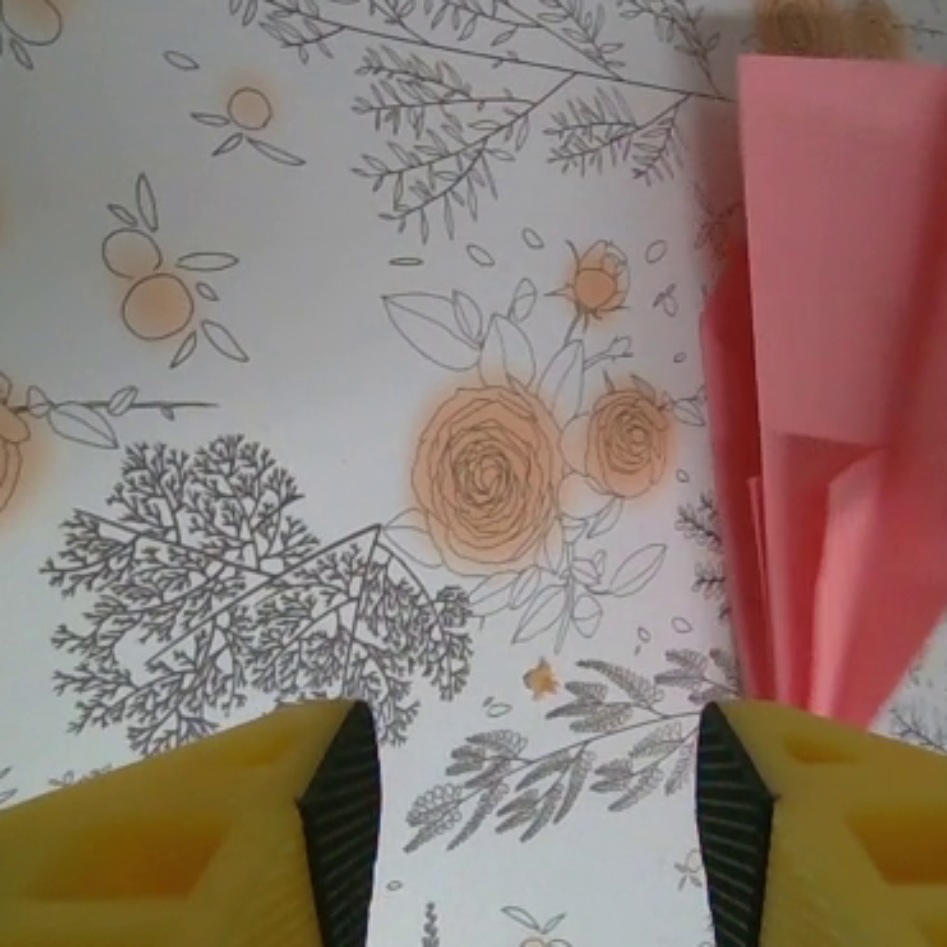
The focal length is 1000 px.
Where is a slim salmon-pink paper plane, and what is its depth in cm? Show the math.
Position in the image: (881, 348)
Opposite edges: (879, 63), (885, 701)
Size in pixels = √((885 - 879)² + (701 - 63)²) = 638 px
True size ≈ 15.6 cm
Distance from the camera = focal length · true size / size in pixels = 1000 · 15.6 / 638 = 24.5 cm
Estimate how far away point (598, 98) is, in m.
0.243
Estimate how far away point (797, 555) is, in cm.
24.6
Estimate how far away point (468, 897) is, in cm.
20.4
